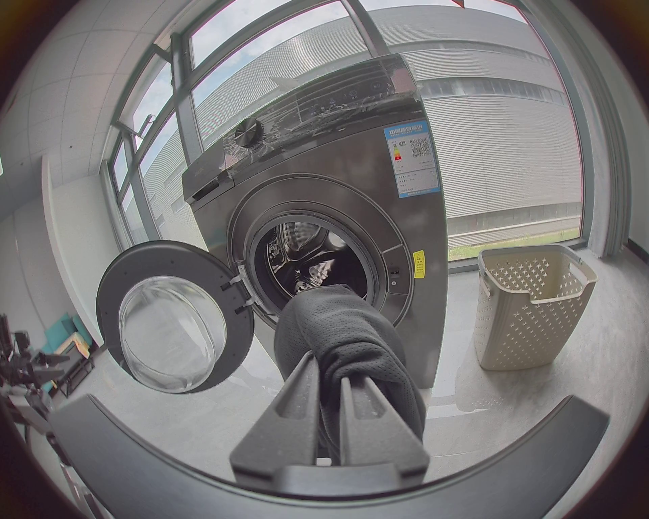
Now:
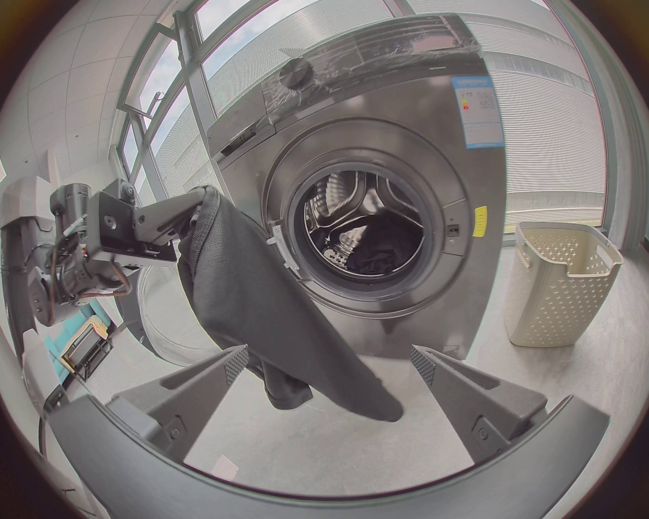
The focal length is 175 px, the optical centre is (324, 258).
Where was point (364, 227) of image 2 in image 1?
[331, 261]
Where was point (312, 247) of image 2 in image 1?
[275, 283]
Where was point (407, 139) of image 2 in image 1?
[343, 193]
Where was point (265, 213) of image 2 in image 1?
[231, 253]
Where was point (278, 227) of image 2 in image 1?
[242, 267]
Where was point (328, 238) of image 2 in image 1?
[298, 271]
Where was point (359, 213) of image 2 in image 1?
[325, 248]
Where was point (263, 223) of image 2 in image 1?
[229, 262]
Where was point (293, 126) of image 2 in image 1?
[248, 181]
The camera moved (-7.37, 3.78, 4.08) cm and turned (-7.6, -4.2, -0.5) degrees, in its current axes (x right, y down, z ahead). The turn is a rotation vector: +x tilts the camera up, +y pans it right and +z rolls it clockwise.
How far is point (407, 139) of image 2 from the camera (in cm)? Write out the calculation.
In image 1: (343, 193)
Lens distortion: too large to triangulate
Depth by eye ~ 22.0 cm
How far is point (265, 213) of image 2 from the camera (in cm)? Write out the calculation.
In image 1: (231, 253)
Lens distortion: too large to triangulate
Depth by eye ~ 40.9 cm
